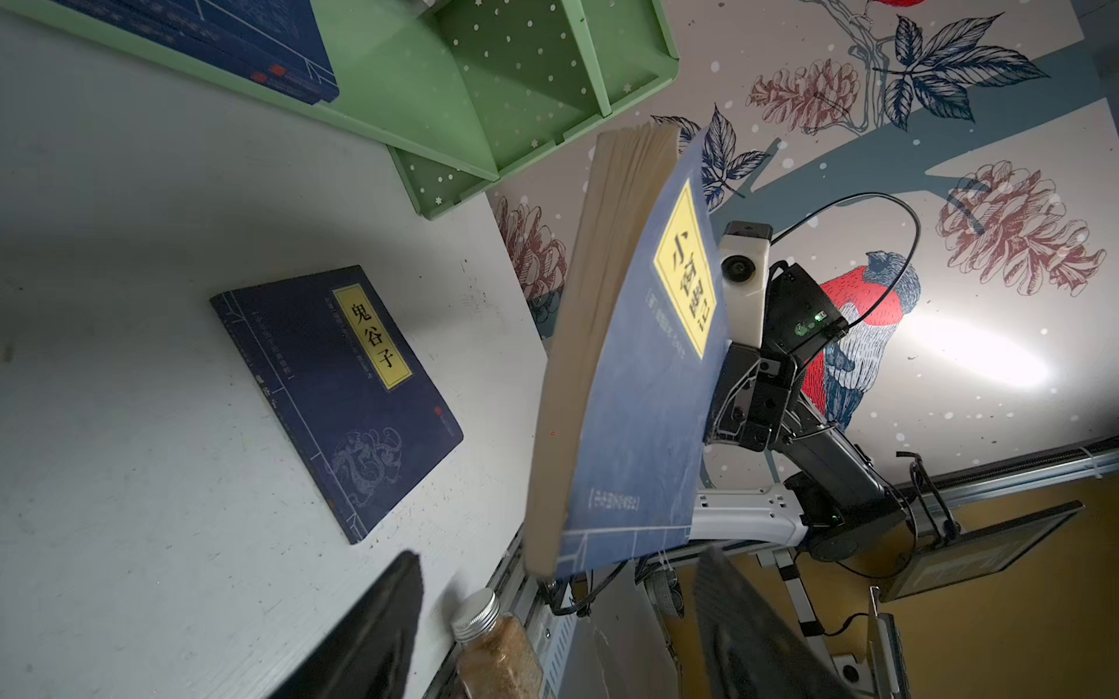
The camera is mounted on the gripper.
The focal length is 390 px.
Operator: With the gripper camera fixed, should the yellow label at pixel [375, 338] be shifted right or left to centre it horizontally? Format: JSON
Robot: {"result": "right"}
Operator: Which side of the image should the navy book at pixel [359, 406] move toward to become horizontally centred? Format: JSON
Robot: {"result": "right"}
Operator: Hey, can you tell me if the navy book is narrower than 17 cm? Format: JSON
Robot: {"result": true}
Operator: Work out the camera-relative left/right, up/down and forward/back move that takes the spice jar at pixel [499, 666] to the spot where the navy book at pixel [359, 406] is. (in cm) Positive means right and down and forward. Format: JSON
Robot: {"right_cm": -11.3, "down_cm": -19.6, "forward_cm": 0.0}
